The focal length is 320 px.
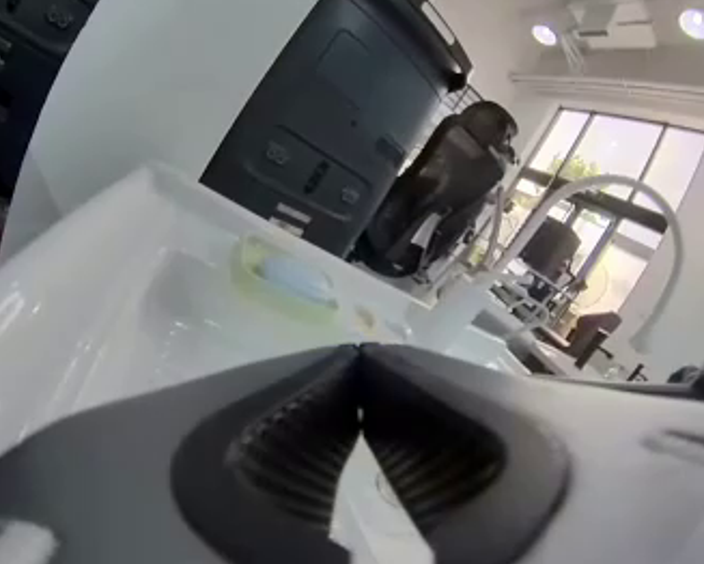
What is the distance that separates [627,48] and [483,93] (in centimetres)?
289.7

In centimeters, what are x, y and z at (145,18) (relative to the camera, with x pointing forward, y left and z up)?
(23.3, 22.7, 26.6)

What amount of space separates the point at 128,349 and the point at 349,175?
64.9 cm

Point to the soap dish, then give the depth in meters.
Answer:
(287, 274), 0.339 meters

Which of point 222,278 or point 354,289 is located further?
point 354,289

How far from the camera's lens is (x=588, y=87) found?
4.560 metres

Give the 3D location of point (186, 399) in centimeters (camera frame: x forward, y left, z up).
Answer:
(7.9, 4.1, -3.1)

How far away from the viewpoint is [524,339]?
1.192 m

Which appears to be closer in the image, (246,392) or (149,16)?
(246,392)

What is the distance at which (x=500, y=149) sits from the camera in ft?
3.780

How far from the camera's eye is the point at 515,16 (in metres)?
4.385

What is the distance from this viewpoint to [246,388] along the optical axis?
0.086 meters

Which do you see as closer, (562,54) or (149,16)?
(149,16)

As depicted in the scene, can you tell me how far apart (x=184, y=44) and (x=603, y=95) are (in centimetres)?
722.7

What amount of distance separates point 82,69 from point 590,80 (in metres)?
7.069

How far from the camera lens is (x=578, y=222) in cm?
491.2

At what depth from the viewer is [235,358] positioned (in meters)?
0.313

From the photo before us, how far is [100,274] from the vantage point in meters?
0.186
